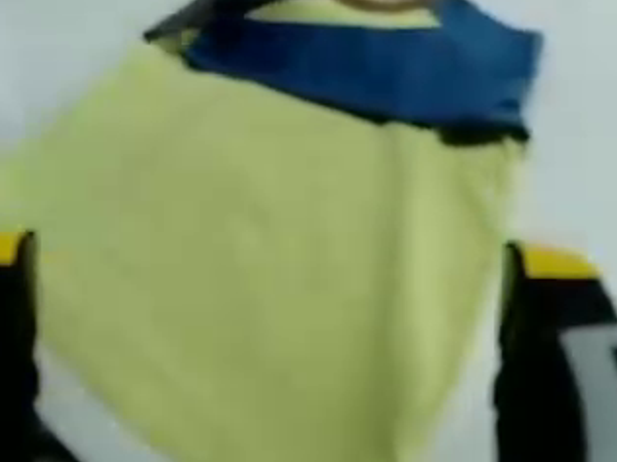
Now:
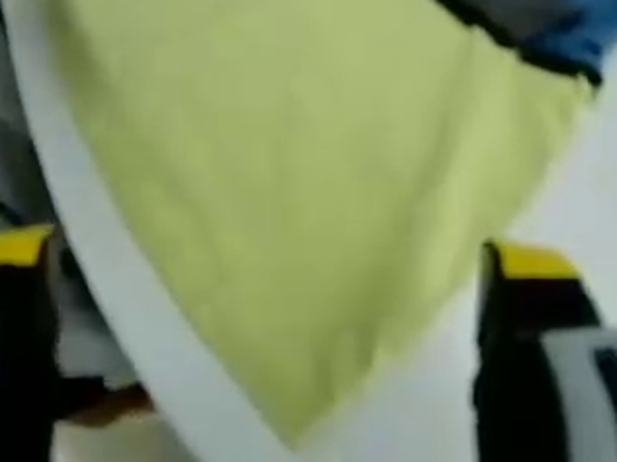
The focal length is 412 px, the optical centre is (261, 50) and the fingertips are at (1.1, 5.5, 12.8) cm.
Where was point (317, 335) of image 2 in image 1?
out of view
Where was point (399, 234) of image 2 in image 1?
[378, 351]
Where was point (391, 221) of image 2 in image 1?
[366, 346]
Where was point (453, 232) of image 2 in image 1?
[433, 330]
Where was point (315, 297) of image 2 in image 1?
[318, 431]
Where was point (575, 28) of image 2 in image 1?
[486, 91]
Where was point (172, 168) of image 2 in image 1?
[132, 347]
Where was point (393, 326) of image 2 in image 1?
[405, 431]
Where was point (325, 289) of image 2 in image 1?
[325, 422]
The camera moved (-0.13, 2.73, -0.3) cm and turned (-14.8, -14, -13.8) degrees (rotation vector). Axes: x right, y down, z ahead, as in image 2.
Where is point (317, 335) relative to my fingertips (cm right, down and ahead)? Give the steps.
Same point in image 1: out of view, so can't triangulate
Estimated depth ~ 13.6 cm
Right of the camera ~ 2.3 cm
Down from the camera ~ 11.5 cm
Offset = (right, down, depth) - fingertips = (2.3, 11.5, 13.6) - (1.1, 5.5, 12.8) = (1.2, 6.0, 0.8) cm
Would the fingertips close on that exact spot? no
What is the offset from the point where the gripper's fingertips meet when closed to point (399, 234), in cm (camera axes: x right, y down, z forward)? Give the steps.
Same point in image 1: (378, 351)
Lens distortion: too large to triangulate
Estimated depth ~ 16.2 cm
Right of the camera ~ 6.1 cm
Down from the camera ~ 8.2 cm
Offset = (right, down, depth) - fingertips = (6.1, 8.2, 16.2) - (1.1, 5.5, 12.8) = (5.0, 2.7, 3.4) cm
Would the fingertips close on that exact spot? no
